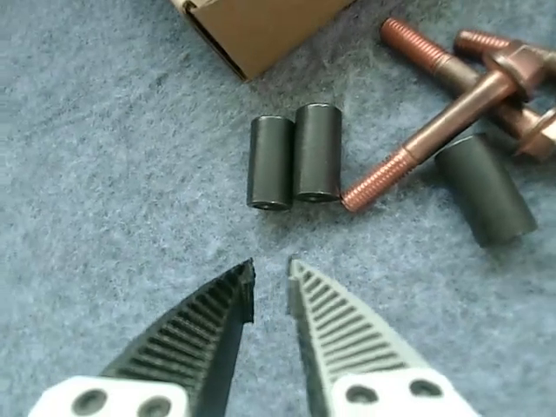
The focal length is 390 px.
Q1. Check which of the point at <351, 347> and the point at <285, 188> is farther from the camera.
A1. point at <285, 188>

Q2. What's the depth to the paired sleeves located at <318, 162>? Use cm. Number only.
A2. 14.1

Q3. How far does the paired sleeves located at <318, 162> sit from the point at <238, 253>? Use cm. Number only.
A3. 5.1

